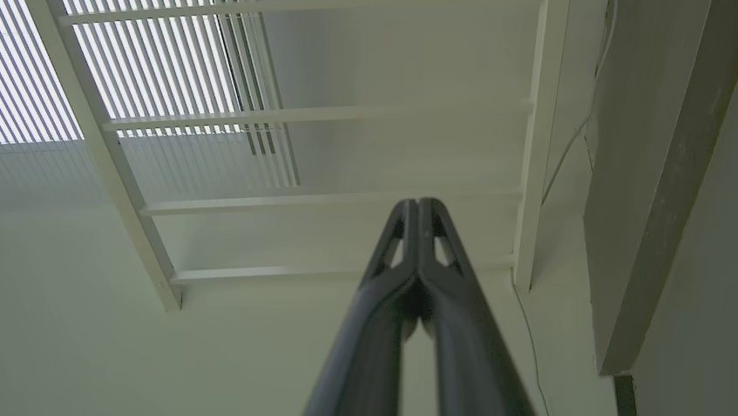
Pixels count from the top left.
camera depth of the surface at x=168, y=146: 105.8 cm
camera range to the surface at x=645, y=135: 69.6 cm
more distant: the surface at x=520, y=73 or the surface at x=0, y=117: the surface at x=0, y=117
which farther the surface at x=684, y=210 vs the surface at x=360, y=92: the surface at x=360, y=92
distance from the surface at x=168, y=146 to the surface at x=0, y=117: 49.2 cm
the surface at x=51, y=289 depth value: 113.8 cm
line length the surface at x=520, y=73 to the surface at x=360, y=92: 37.4 cm
